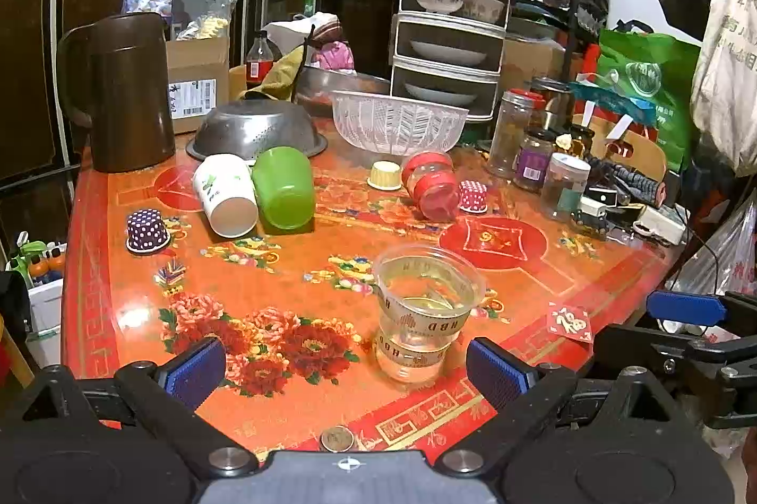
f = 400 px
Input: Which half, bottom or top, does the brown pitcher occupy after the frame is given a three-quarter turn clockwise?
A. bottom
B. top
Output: A. bottom
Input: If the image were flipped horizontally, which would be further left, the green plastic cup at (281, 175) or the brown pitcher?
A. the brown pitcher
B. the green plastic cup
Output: B. the green plastic cup
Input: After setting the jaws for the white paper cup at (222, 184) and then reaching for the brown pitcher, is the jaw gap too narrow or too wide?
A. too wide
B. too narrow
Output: B. too narrow
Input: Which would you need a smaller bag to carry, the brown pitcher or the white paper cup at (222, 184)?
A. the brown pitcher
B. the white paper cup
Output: B. the white paper cup
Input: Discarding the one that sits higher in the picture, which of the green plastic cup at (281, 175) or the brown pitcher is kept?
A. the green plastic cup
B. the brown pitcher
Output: A. the green plastic cup
